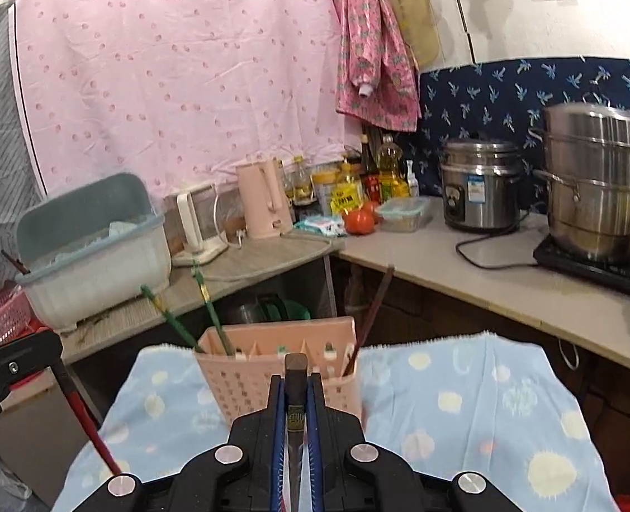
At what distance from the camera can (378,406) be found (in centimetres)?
42.9

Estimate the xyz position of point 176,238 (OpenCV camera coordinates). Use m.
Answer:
(-0.432, -0.062, 1.034)

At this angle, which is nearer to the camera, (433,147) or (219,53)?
(219,53)

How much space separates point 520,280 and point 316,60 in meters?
1.093

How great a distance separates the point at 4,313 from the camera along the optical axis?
62.1cm

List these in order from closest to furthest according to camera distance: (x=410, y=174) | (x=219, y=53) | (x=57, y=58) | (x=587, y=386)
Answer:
1. (x=587, y=386)
2. (x=57, y=58)
3. (x=219, y=53)
4. (x=410, y=174)

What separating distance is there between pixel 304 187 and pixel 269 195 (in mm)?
261

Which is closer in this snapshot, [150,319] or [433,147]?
[150,319]

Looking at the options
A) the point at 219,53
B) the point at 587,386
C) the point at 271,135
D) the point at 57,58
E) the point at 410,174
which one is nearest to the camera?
the point at 587,386

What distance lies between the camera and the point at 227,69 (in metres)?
1.026

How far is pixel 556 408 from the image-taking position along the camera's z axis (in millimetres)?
332

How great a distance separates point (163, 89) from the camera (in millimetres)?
912

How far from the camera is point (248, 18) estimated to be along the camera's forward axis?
40.26 inches

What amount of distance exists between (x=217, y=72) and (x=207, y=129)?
0.207 meters

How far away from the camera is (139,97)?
2.857 feet

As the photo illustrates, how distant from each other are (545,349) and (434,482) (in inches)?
25.19

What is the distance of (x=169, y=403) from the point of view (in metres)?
0.483

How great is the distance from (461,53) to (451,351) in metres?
1.157

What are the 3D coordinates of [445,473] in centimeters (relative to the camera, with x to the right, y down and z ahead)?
(14.9, 23.3, 30.9)

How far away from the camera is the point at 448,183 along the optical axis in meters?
0.930

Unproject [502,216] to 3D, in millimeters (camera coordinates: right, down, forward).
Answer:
(529, -125, 877)

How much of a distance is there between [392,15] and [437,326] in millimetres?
1119

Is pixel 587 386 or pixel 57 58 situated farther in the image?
pixel 57 58
